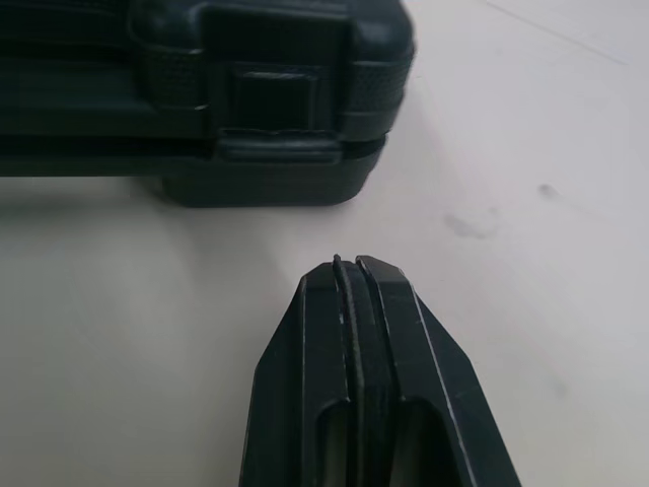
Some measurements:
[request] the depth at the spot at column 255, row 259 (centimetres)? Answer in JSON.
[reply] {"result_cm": 12.5}
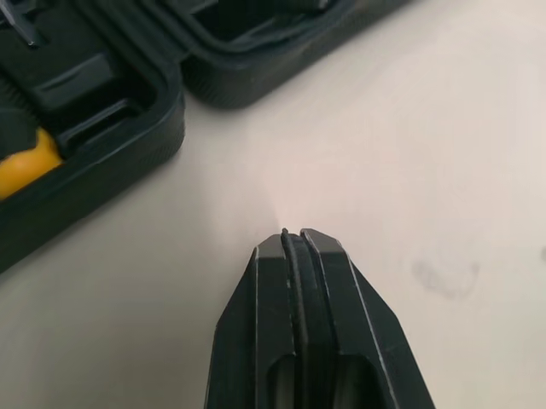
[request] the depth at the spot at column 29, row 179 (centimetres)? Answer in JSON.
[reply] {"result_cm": 8.9}
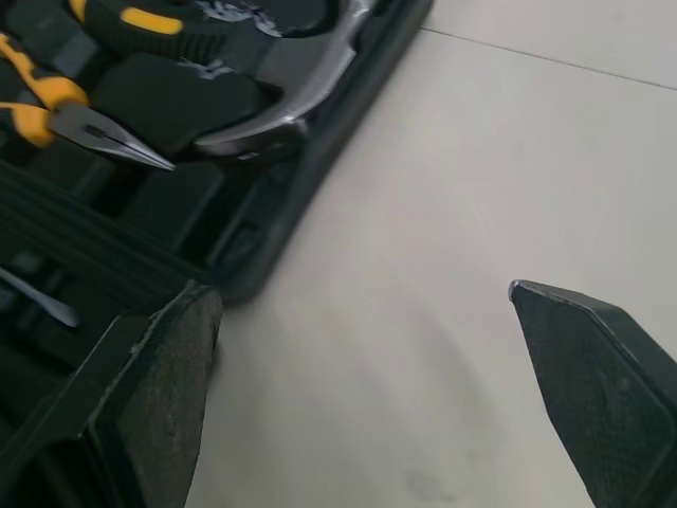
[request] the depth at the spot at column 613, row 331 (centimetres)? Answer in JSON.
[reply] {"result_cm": 6.7}
